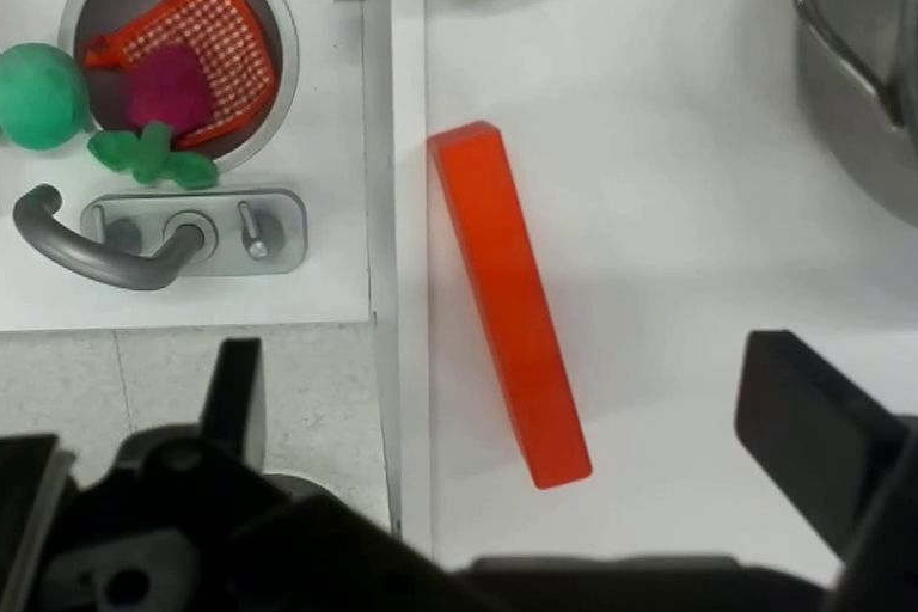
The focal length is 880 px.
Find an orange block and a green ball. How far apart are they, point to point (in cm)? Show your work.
Orange block: at (510, 305), depth: about 21.4 cm
Green ball: at (38, 96), depth: about 54.6 cm
Gap in the image plane: about 26.0 cm
Depth gap = 54.6 - 21.4 = 33.2 cm
Total distance = sqrt(gap in the image plane^2 + depth gap^2) = sqrt(26.0^2 + 33.2^2) = 42.2 cm
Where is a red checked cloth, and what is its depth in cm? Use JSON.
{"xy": [236, 43], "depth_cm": 61.6}
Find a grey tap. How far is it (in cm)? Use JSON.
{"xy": [110, 259], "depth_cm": 46.5}
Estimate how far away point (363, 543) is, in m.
0.092
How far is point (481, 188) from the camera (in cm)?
20.7
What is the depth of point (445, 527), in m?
0.255
